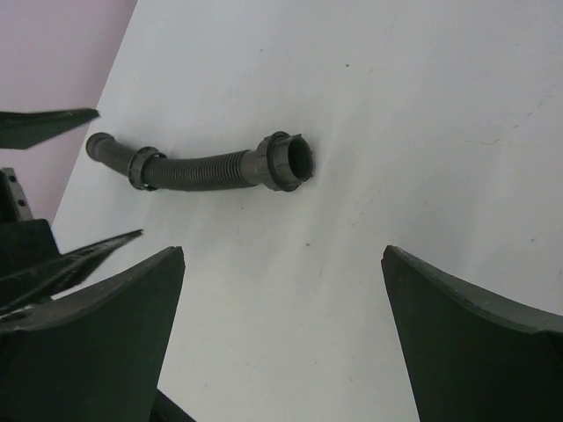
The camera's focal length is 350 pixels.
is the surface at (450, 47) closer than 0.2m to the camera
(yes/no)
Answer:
No.
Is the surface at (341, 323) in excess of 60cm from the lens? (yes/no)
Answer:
No.
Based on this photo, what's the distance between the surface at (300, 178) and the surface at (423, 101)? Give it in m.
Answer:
Approx. 0.154m.
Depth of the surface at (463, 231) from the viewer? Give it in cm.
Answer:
Approx. 31.4cm.
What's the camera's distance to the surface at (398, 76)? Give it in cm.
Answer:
Approx. 38.3cm.
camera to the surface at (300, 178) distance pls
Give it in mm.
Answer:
Approx. 388mm.
